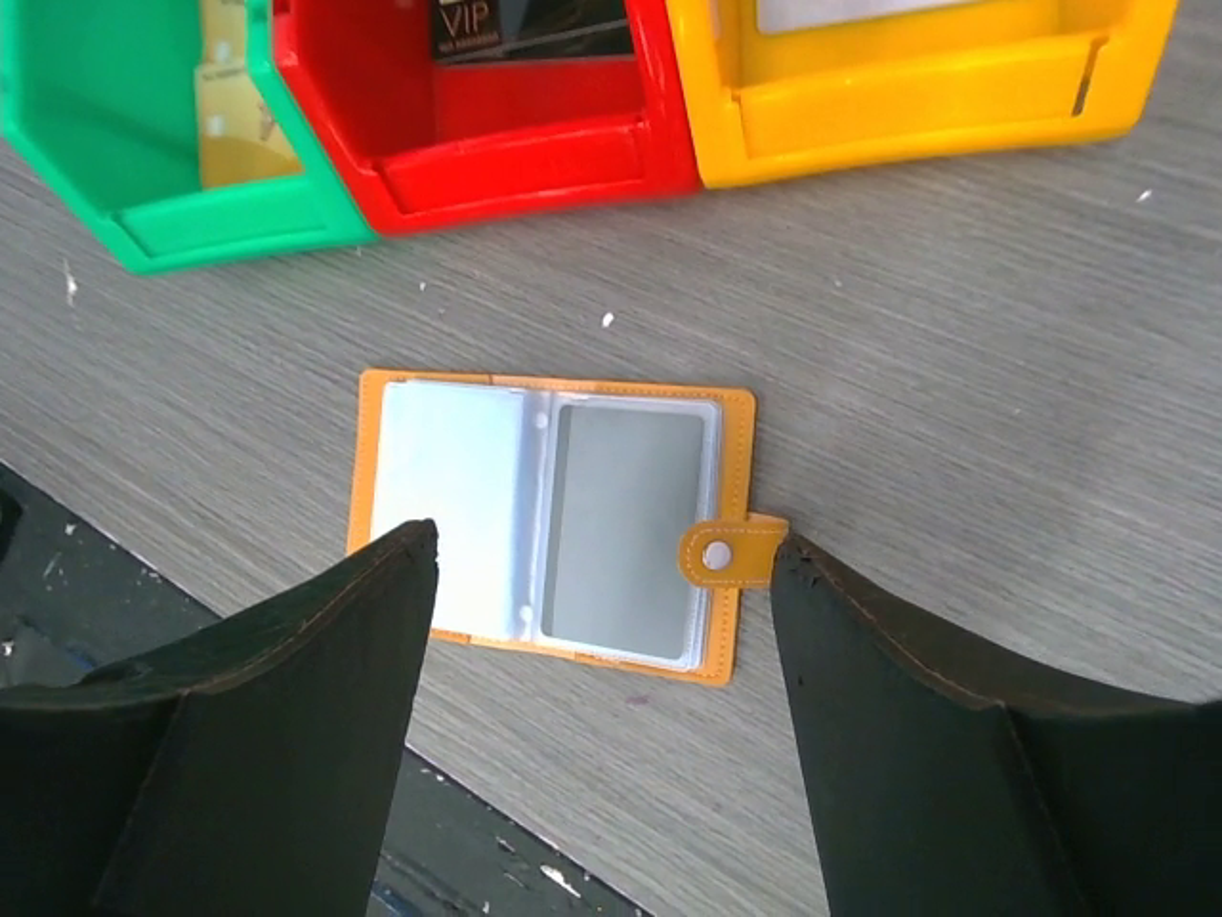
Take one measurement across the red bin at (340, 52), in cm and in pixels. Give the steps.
True size ≈ 12.1 cm
Edge pixels: (306, 117), (686, 117)
Size in pixels = 686 - 306 = 380 px
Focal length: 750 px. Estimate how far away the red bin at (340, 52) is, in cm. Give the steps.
Depth = focal length × true size / size in pixels = 750 × 12.1 / 380 = 23.9 cm
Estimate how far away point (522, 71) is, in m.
0.28
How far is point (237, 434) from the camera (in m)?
0.33
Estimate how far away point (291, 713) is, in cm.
8.5
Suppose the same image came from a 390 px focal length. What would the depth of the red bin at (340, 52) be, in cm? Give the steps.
Depth = focal length × true size / size in pixels = 390 × 12.1 / 380 = 12.4 cm
